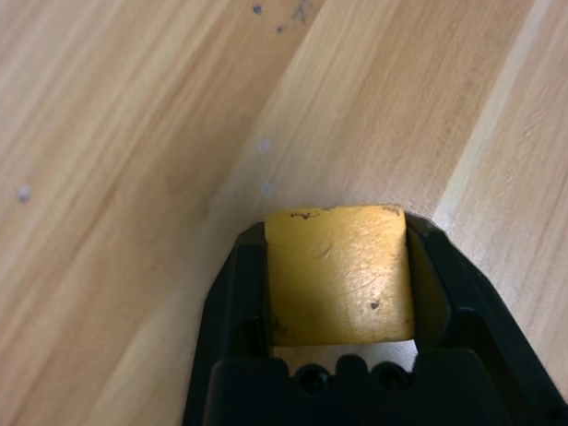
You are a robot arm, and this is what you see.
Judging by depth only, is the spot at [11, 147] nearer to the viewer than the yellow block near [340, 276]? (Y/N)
N

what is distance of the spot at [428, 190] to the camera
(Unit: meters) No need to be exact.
~0.14 m

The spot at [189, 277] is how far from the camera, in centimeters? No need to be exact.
~14 cm

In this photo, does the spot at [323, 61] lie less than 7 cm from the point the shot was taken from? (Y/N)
N

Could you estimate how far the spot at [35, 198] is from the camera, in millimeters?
~144 mm

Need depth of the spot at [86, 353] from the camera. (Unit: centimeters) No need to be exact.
~13 cm

